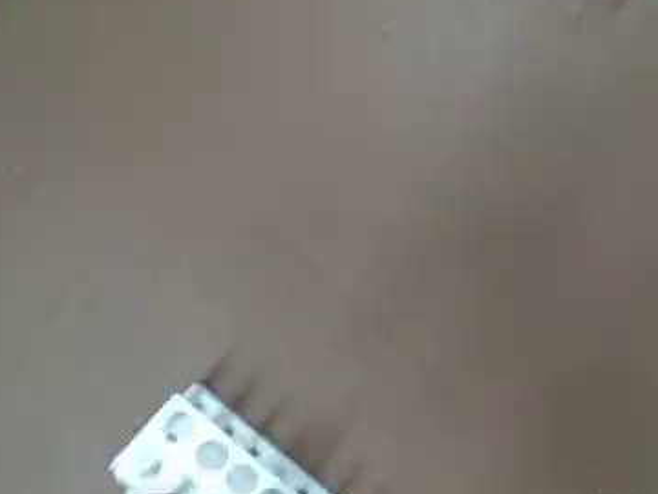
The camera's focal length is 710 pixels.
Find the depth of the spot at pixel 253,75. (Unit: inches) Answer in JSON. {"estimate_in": 26.0}
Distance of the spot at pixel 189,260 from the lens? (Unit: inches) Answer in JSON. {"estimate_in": 25.3}
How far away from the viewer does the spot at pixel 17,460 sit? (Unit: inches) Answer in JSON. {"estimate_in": 24.5}
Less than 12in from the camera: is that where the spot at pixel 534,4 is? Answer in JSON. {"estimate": false}
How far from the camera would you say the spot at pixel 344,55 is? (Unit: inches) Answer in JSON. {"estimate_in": 26.1}
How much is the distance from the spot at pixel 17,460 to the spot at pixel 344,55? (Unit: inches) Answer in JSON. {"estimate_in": 17.6}
